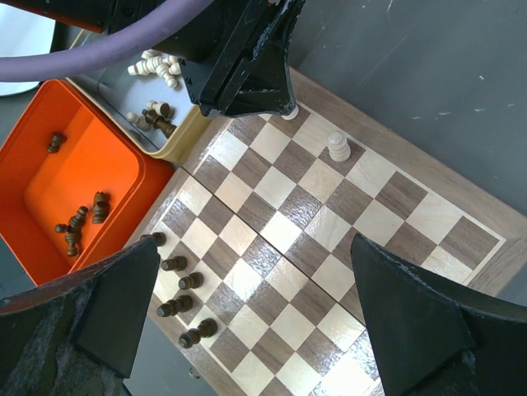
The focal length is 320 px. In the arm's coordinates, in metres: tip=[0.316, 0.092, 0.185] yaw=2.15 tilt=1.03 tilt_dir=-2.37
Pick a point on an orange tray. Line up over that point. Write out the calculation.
Orange tray: pixel (46, 186)
Where the gripper would land: (306, 244)
Offset right in the picture ≈ -0.353 m
Offset up in the picture ≈ 0.073 m
Picture right, in the arm's axes = (cos(yaw), sin(yaw)) = (cos(2.15), sin(2.15)) = (-0.547, 0.837)
Picture up, in the arm's axes = (-sin(yaw), cos(yaw)) = (-0.837, -0.547)
Move = offset right × picture right + offset up × picture up = -0.353 × (-0.547, 0.837) + 0.073 × (-0.837, -0.547) = (0.132, -0.335) m
Goal = tip + move = (0.316, 0.092) + (0.132, -0.335) = (0.448, -0.243) m
Distance to move = √(0.132² + (-0.335)²) = 0.360 m
Lined up to begin with (within 0.02 m)? 0.360 ≥ 0.02, so no
